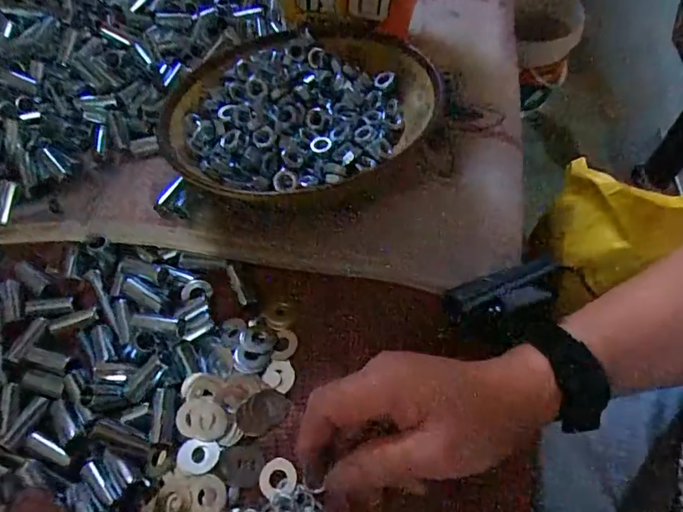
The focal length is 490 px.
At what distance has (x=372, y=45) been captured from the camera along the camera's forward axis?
14.92 inches

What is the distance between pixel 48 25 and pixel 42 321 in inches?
10.42

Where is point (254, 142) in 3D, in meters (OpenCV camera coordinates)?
(-0.062, -0.081, 0.350)

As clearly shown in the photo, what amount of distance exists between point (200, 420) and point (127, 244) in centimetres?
14.0

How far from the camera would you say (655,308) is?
299 millimetres

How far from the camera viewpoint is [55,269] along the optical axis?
352mm

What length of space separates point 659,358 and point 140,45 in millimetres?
474

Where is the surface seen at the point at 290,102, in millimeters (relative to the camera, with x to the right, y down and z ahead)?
(-39, -117, 375)

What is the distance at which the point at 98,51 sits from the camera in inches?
16.89

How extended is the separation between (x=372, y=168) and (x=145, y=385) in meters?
0.205

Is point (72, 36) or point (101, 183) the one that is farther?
point (72, 36)

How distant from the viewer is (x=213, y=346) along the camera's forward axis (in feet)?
1.050

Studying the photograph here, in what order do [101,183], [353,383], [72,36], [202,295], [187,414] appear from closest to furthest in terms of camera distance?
[353,383] → [187,414] → [202,295] → [101,183] → [72,36]

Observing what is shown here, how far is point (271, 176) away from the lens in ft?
1.122

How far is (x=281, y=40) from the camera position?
0.396m

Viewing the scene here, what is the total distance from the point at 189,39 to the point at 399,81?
229 millimetres

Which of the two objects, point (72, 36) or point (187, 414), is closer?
point (187, 414)

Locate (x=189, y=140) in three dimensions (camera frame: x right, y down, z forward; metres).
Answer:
(-0.108, -0.082, 0.349)

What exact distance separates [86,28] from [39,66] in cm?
6.0

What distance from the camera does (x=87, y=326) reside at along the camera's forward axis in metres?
0.331

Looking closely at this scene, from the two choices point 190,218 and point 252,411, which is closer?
point 252,411

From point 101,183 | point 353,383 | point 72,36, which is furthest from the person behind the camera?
point 72,36

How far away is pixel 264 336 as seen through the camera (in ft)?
1.063
